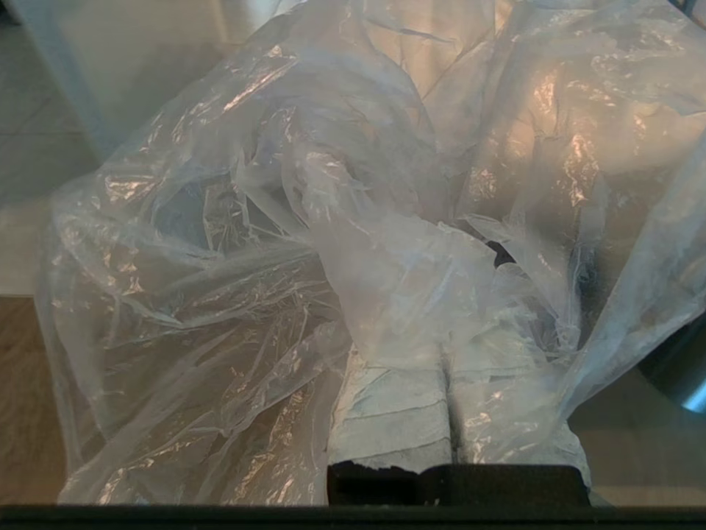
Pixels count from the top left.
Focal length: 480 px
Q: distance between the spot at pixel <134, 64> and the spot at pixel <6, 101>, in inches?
43 in
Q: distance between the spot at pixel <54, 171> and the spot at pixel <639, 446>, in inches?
57 in
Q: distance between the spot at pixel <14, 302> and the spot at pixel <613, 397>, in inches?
45 in
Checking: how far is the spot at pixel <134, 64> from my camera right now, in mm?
796 mm
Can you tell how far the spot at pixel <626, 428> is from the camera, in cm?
72 cm
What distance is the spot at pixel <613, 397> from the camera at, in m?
0.75 m
